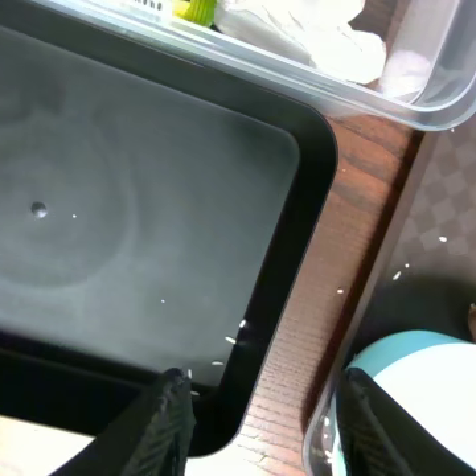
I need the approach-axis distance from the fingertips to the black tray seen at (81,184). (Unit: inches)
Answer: 5.8 in
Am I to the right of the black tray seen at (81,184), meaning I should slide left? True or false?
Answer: true
